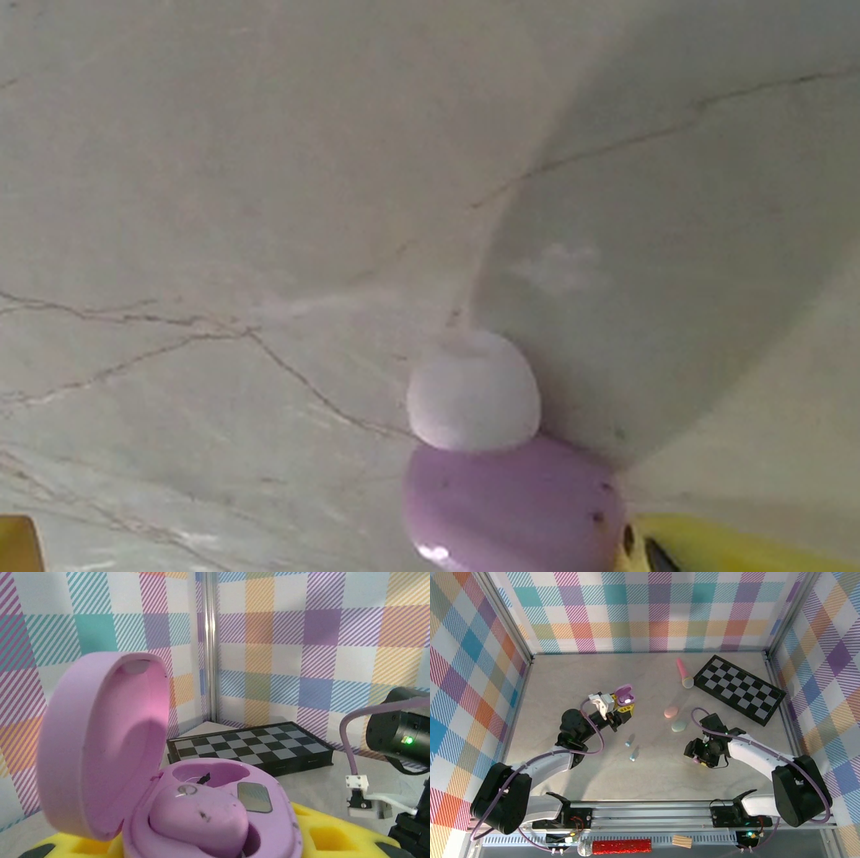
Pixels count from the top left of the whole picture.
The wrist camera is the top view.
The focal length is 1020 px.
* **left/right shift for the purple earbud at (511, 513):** right: 1.7 cm
